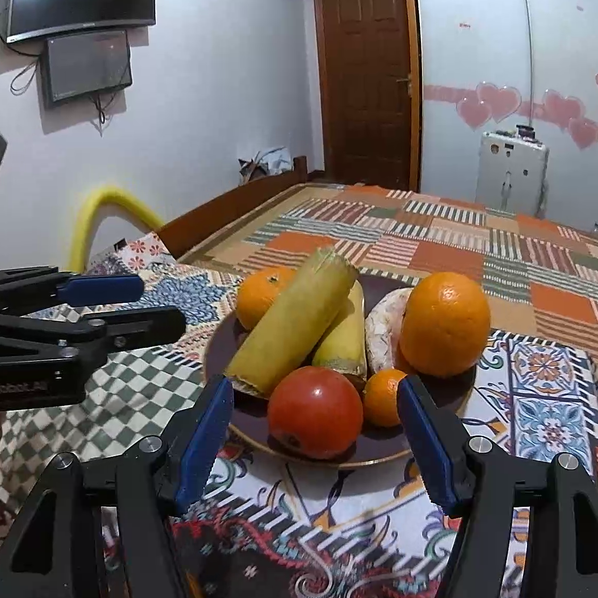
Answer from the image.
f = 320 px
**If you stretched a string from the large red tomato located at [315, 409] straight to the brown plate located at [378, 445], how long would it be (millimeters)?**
~49 mm

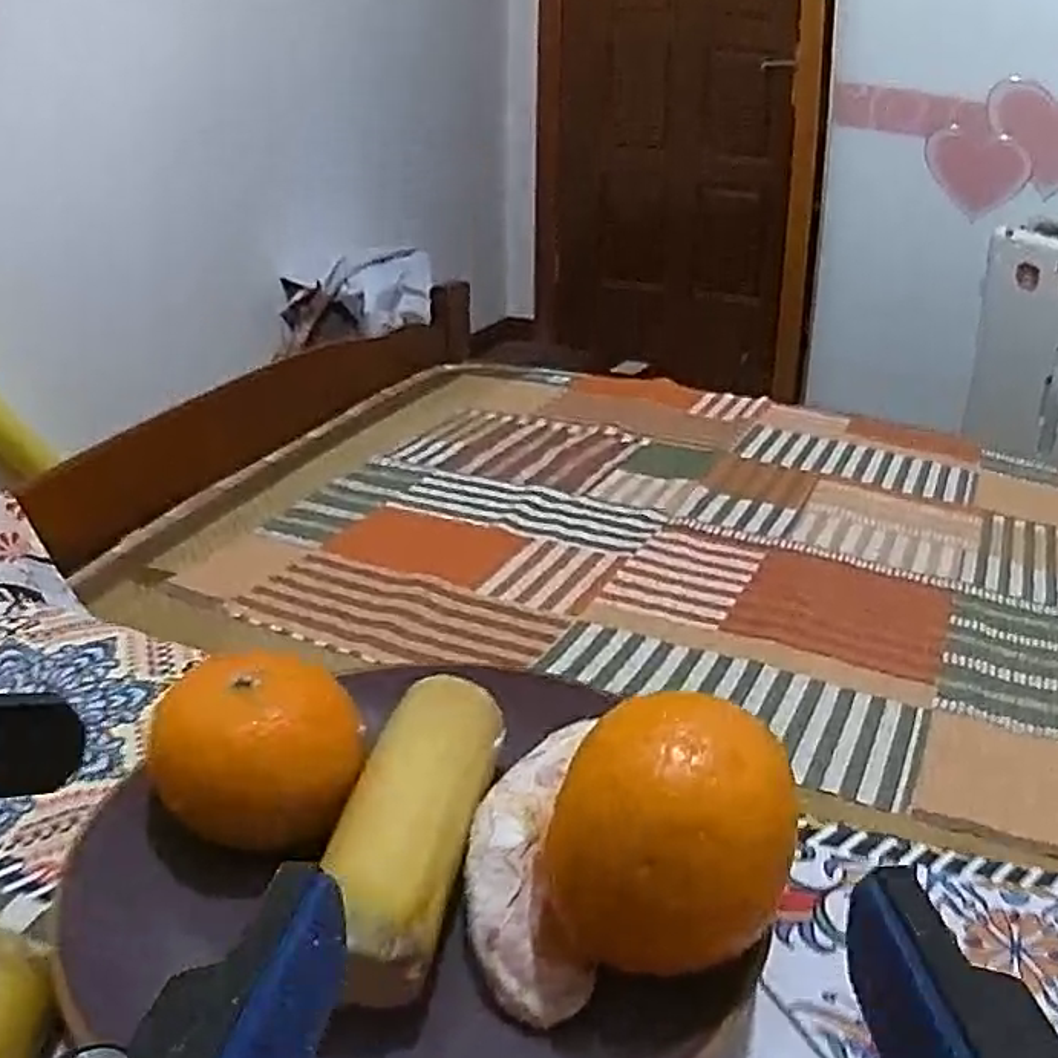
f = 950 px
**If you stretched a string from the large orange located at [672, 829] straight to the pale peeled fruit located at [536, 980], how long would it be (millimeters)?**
~57 mm

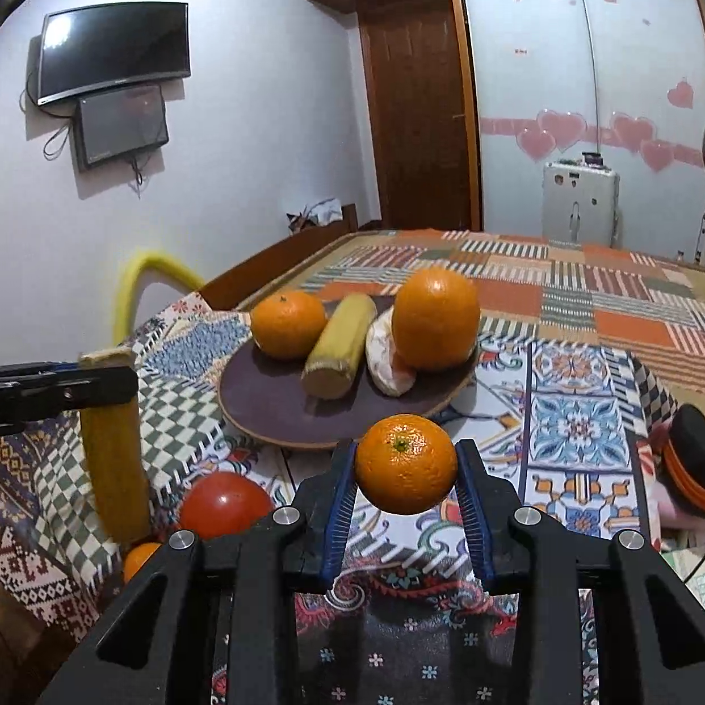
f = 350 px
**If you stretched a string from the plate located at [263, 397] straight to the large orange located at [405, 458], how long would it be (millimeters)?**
~174 mm

